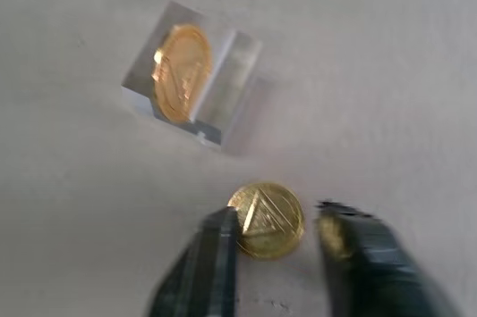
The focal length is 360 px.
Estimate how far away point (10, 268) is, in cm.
9.8
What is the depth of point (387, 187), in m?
0.11
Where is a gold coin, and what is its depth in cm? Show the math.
Pixel: (270, 214)
Opposite edges: (259, 183), (277, 256)
Apparent size = √((277 - 259)² + (256 - 183)²) = 75 px
True size ≈ 2.1 cm
Distance from the camera = focal length · true size / apparent size = 360 · 2.1 / 75 = 10.1 cm
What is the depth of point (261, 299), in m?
0.10
